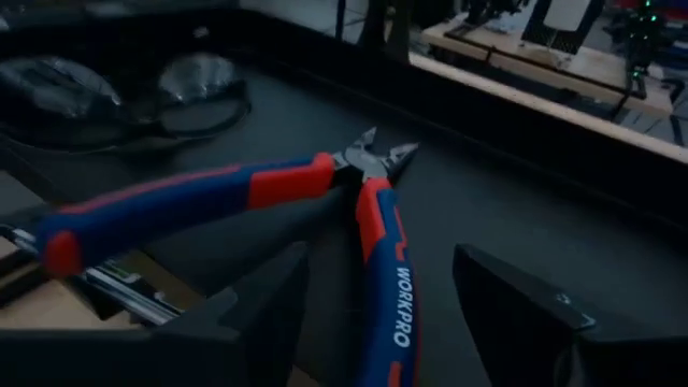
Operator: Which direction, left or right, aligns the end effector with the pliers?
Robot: Left.
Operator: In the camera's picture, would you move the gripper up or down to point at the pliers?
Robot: Up.
